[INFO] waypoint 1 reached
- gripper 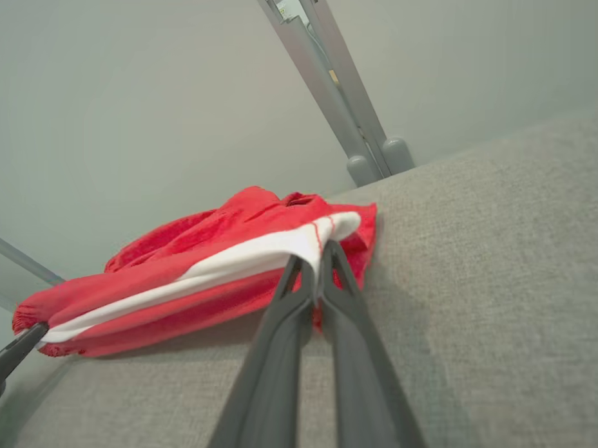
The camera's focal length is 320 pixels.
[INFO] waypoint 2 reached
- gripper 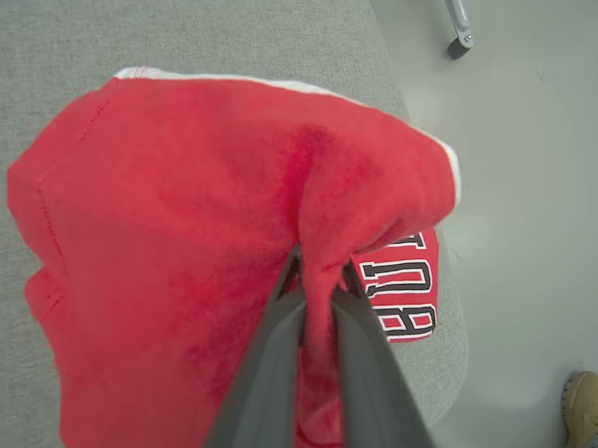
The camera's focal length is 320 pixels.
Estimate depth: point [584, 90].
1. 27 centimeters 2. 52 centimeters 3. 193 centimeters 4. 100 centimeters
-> 4. 100 centimeters
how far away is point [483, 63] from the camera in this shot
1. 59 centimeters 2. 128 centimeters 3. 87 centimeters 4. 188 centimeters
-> 3. 87 centimeters
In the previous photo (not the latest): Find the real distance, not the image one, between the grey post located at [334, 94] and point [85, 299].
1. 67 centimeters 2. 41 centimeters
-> 2. 41 centimeters
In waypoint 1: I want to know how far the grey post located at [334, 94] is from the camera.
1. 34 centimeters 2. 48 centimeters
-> 2. 48 centimeters
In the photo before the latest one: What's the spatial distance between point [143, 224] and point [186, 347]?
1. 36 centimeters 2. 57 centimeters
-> 2. 57 centimeters
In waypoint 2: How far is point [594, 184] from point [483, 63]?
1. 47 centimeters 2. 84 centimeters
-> 1. 47 centimeters
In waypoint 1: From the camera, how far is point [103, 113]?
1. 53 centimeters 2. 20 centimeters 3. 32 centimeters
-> 1. 53 centimeters
